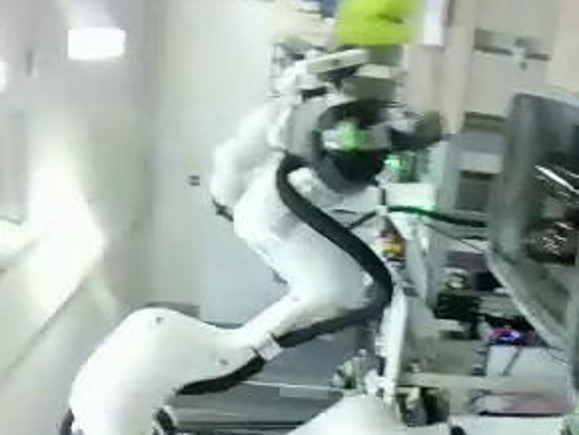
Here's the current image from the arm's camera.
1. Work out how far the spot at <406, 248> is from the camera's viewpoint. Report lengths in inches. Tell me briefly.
From the lens, the spot at <406, 248> is about 97.2 inches away.
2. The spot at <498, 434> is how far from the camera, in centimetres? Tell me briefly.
The distance from the camera to the spot at <498, 434> is 88.2 centimetres.
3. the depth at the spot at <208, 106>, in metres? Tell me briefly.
Along the camera's viewing axis, the spot at <208, 106> is 5.347 metres out.
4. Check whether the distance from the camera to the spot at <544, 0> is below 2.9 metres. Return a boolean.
true
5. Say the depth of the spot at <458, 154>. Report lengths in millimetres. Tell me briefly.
The camera is separated from the spot at <458, 154> by 2203 millimetres.
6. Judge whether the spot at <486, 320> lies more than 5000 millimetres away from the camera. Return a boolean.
false
